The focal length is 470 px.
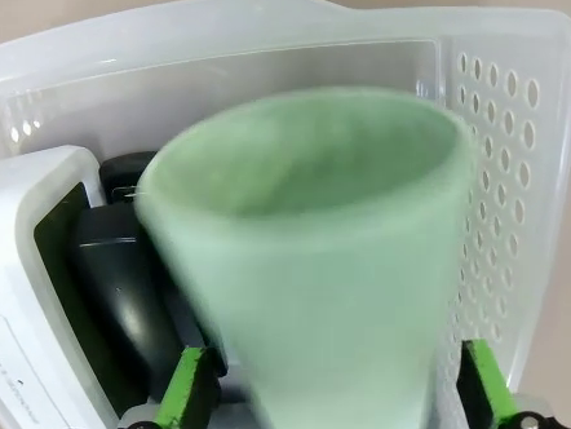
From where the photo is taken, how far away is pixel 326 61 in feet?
0.536

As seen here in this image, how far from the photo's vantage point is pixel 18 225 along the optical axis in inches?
5.04

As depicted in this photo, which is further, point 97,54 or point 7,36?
point 7,36

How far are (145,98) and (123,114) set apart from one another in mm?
12

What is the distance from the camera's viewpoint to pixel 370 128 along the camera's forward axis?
13.6 cm

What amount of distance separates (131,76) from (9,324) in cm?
10.1

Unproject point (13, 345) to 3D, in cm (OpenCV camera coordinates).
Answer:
(-9.6, 4.6, 14.2)

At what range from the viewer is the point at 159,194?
114 mm

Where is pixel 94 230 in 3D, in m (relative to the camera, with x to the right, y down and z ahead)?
(-0.063, 0.005, 0.147)

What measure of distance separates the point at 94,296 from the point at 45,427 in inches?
2.71

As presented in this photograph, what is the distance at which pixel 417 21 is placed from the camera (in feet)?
0.328

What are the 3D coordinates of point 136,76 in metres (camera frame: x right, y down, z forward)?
(-0.058, -0.052, 0.169)

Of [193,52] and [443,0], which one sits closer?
[193,52]

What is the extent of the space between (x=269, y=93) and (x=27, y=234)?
9.8 centimetres

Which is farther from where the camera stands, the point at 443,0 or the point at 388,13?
the point at 443,0

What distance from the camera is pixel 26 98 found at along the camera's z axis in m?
0.173

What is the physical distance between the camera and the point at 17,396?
15.6 centimetres

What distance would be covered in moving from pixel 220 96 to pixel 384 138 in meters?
0.068

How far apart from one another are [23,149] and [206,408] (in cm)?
13.5

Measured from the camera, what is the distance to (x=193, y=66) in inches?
6.51

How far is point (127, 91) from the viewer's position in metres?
0.171
